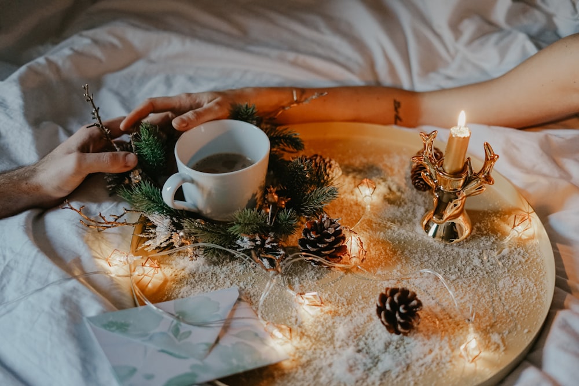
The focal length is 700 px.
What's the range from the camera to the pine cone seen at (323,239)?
roughly 0.619 metres
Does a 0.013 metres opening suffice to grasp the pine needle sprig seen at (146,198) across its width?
no
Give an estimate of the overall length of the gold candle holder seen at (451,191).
roughly 0.104 metres
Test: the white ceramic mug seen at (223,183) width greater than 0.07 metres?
yes
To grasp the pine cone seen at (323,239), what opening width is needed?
roughly 0.043 metres
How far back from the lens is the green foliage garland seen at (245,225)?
roughly 0.621 metres
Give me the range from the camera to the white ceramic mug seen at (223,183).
roughly 0.617 metres
